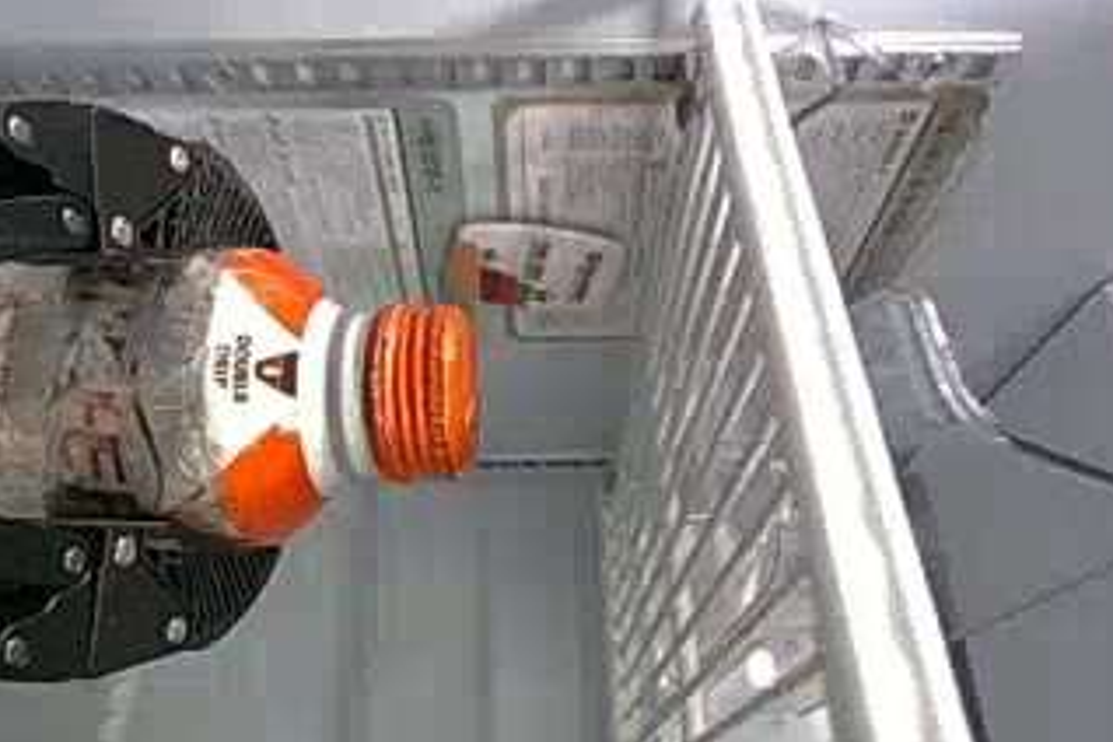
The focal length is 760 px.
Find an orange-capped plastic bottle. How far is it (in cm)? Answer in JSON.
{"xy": [180, 393], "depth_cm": 13.9}
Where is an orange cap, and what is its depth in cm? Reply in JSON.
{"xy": [425, 344], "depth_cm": 15.4}
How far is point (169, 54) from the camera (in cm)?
23.7
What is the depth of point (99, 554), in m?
0.131
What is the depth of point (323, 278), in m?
0.328
